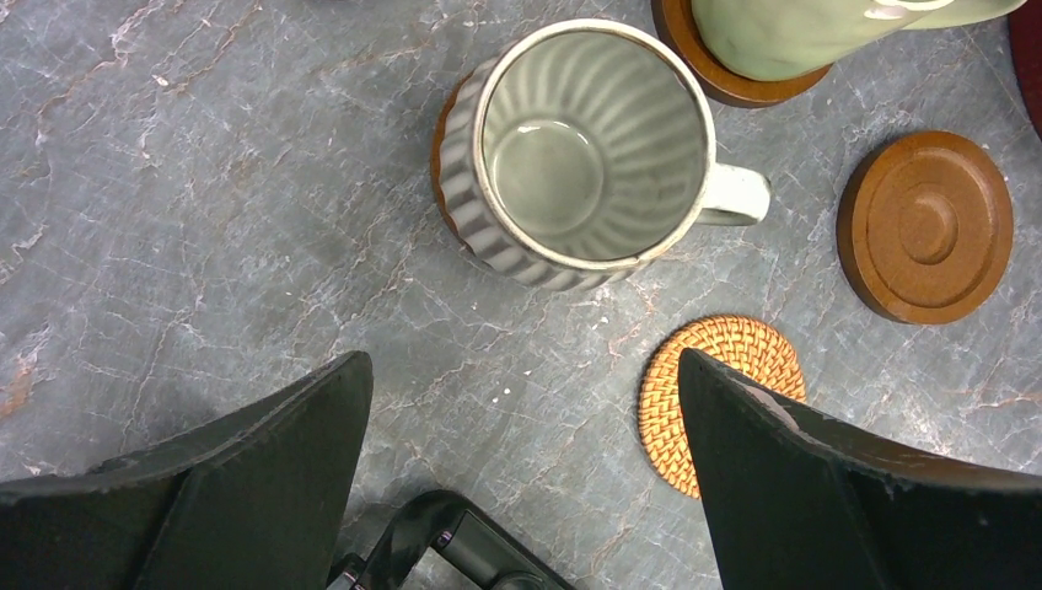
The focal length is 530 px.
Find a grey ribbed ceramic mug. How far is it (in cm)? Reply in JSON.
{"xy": [580, 175], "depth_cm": 25.4}
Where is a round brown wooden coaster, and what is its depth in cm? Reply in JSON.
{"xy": [924, 221], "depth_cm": 30.2}
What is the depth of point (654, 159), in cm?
23.5
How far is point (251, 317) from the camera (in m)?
0.24
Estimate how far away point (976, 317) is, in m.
0.32
